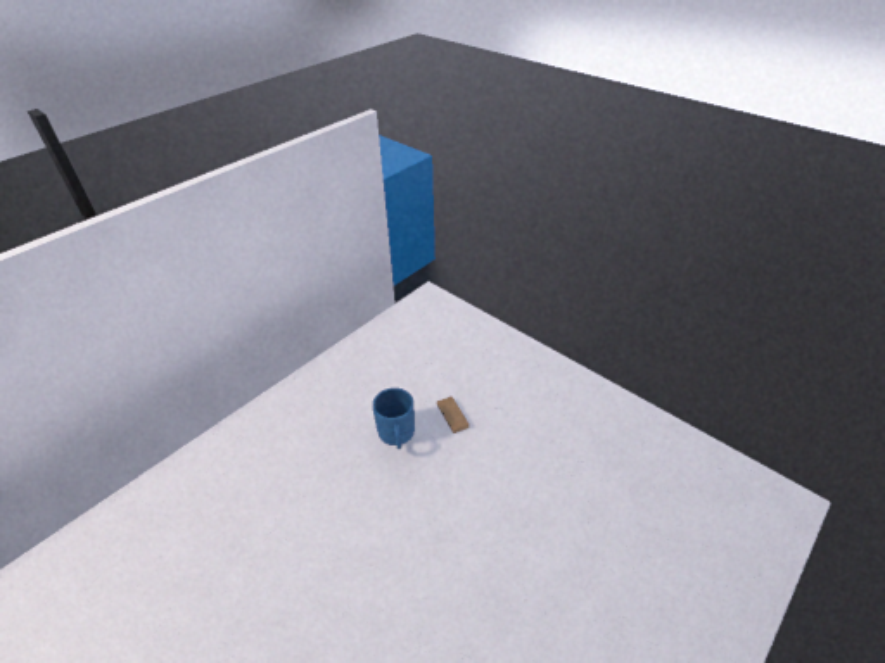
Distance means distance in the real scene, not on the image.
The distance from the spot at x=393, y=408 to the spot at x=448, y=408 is 11.4 centimeters.
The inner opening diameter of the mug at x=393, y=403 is 7.0 centimeters.
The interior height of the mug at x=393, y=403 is 8.1 centimeters.
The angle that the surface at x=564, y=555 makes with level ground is 0°.
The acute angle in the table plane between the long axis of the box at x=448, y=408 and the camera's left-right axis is 66°.
